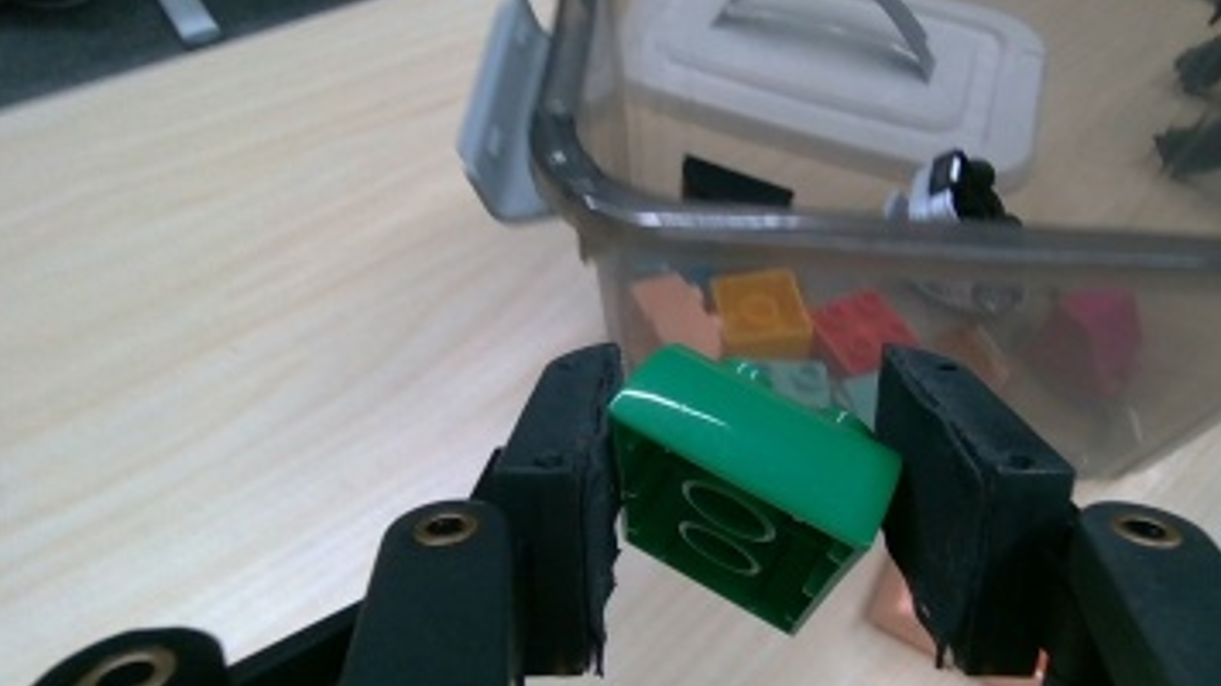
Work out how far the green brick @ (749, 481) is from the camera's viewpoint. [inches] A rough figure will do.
3 inches
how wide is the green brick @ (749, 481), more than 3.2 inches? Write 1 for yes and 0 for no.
0
